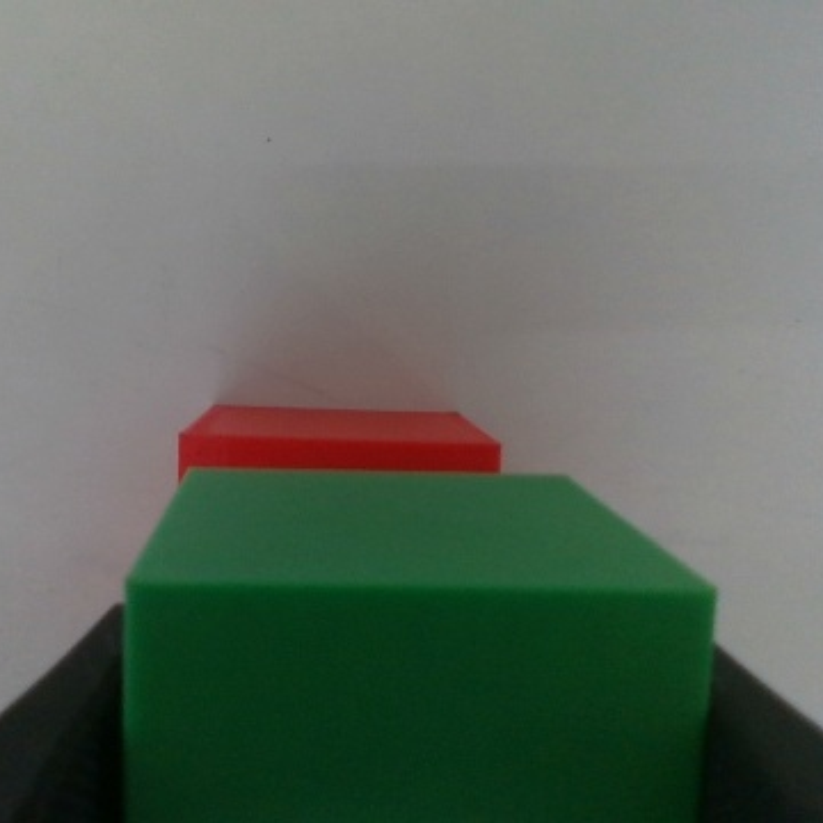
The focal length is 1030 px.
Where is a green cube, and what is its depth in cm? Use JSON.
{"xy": [417, 638], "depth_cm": 9.7}
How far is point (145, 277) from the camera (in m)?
0.20
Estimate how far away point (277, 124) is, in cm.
19.7
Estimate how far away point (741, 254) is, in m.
0.20
